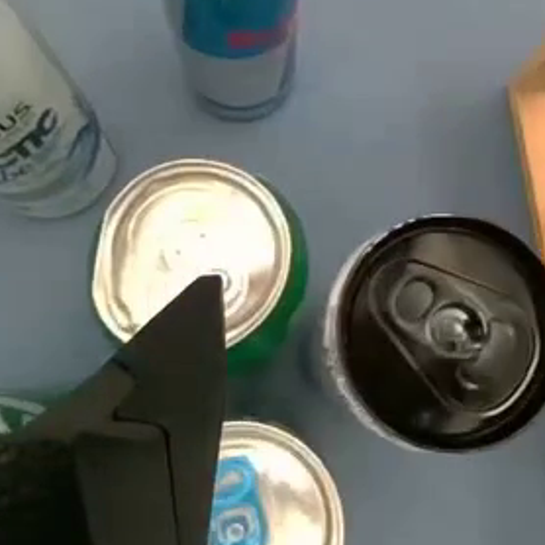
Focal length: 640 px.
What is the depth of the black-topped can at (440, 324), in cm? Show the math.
True span ≈ 5.0 cm
Edge pixels: (426, 450), (453, 216)
Apparent span = √((453 − 426)² + (450 − 216)²) = 236 px
Distance from the camera = focal length × true span ÷ apparent span = 640 × 5.0 ÷ 236 = 13.6 cm
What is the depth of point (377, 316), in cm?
13.5
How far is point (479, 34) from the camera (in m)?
0.329
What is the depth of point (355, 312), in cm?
13.6
